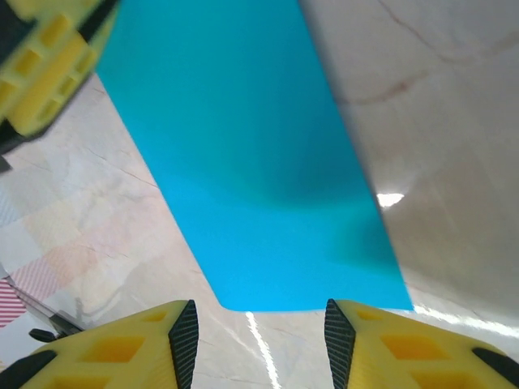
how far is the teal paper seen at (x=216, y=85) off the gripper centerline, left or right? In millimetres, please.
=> 15 mm to the left.
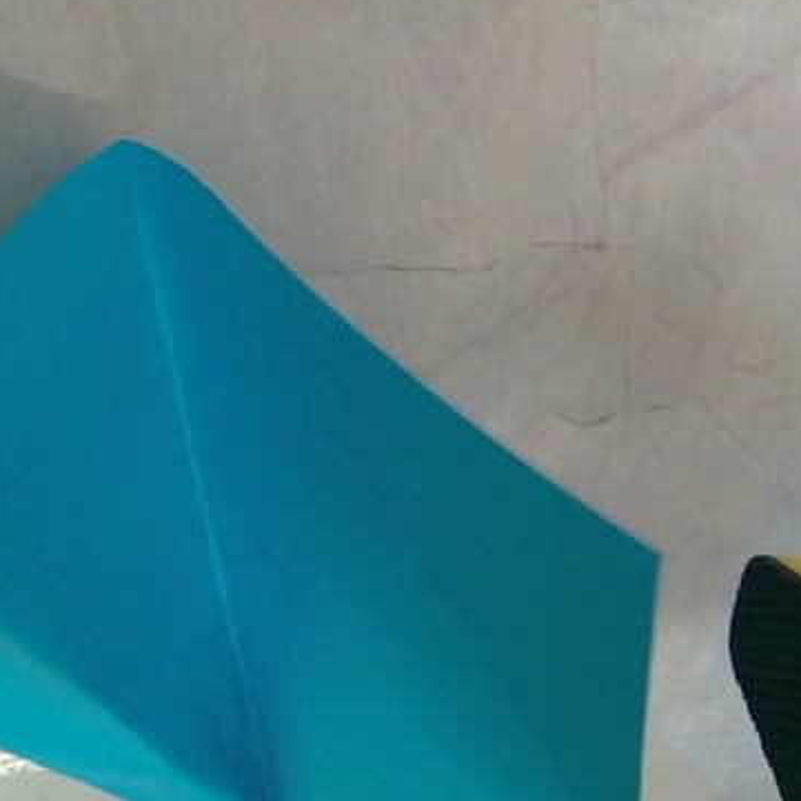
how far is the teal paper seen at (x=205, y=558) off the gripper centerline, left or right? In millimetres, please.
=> 19 mm to the left.
